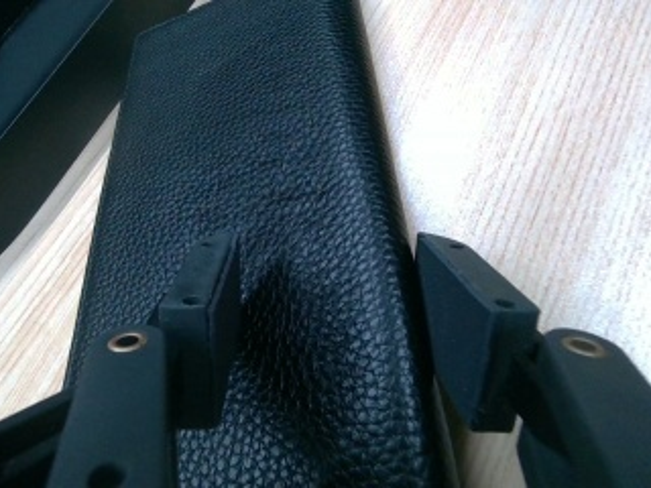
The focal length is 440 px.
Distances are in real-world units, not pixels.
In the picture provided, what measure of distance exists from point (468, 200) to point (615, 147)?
0.037 meters

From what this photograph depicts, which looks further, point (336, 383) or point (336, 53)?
point (336, 53)

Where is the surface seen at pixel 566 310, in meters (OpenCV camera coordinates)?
(0.053, 0.015, 0.103)

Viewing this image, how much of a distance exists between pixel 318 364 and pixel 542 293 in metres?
0.056

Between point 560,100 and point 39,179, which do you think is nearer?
point 560,100

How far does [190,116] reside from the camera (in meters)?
0.149

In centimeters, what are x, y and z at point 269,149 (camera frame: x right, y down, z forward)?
(-1.6, -2.7, 12.3)

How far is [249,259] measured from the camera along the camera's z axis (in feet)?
0.339

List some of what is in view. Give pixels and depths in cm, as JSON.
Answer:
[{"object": "grained case", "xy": [261, 153], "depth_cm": 12.3}]

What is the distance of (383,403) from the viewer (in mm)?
80

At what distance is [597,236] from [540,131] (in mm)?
34

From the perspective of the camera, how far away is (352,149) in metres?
0.110

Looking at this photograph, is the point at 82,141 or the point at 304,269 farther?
the point at 82,141

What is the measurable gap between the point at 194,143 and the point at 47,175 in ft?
0.281

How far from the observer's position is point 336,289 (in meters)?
0.093

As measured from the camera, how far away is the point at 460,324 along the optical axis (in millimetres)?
76

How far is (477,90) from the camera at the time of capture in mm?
137

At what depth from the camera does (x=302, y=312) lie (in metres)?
0.092
